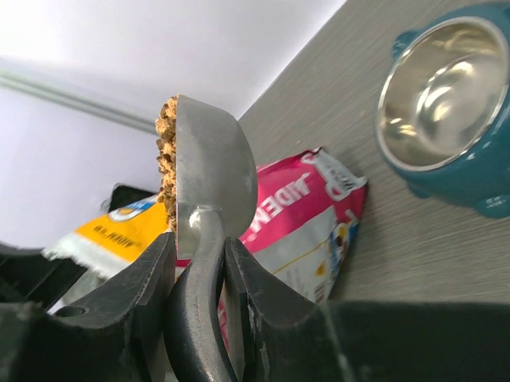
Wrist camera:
To be in line with the metal scoop near (216, 174), the fingertips should slide 0.8 centimeters to the right.
The TCP must translate sideways to align with the steel bowl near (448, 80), by 20.9 centimeters to the right.
For the fingertips to be even with the steel bowl, the arm must advance 19.6 centimeters.
